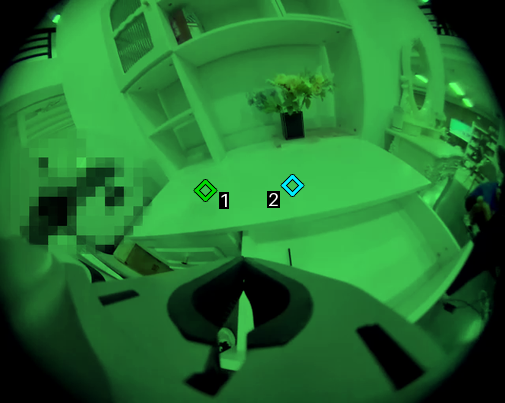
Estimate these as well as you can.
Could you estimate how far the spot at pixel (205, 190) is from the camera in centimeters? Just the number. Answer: 37.1
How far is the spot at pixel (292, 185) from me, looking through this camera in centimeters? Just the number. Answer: 27.6
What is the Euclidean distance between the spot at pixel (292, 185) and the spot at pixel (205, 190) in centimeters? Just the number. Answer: 26.0
